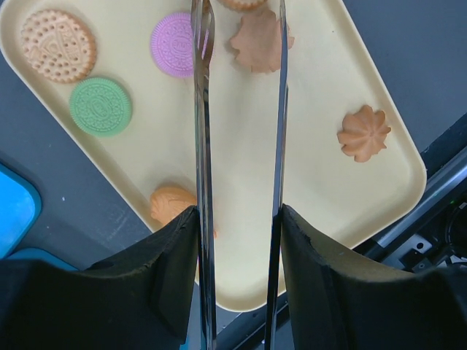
Question: Coming at the blue lid @ (20, 200) from the side nearest the gripper: is that from the left or right in the image?
Answer: right

Question: Would the left-right distance between the blue lid @ (20, 200) and the pink cookie @ (172, 36) start shrinking if the blue lid @ (20, 200) rolled toward the left of the picture?
Answer: no

Question: To push the orange cookie @ (59, 45) aside, should the gripper travel along the right or left part of the frame?
Answer: left

Question: If you push the tray @ (347, 198) toward the centre of the photo, on which side of it are you, left or right?
Answer: right

Question: Ranked by vertical place in the image, with rank 1 nearest the top edge, which of the pink cookie @ (172, 36) or the blue lid @ (20, 200) has the higher-numbered rank?
Answer: the blue lid

Question: To drag the pink cookie @ (172, 36) away from the orange cookie @ (59, 45), should I pull it leftward in the picture?
Answer: no

